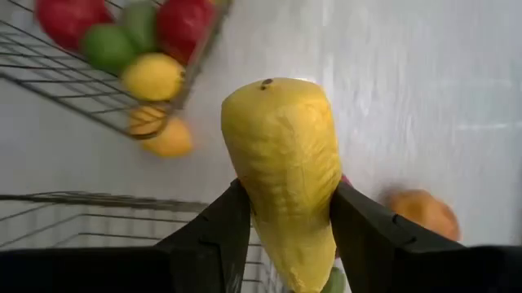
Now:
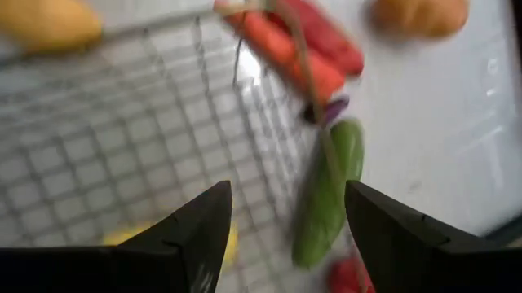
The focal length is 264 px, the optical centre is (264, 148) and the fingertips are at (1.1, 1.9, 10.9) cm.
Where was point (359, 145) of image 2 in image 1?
[340, 289]
